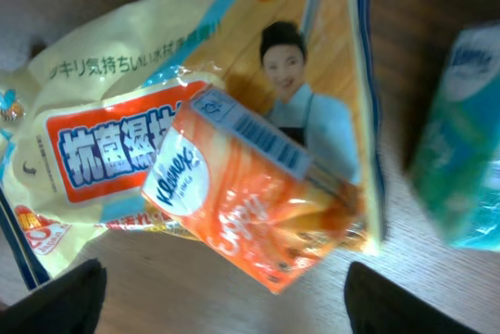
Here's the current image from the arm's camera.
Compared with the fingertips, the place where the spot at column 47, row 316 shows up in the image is lower.
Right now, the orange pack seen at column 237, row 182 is 3 centimetres from the gripper tips.
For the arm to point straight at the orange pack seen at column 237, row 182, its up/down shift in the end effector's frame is 2 centimetres up.
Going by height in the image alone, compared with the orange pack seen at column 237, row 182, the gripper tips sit lower.
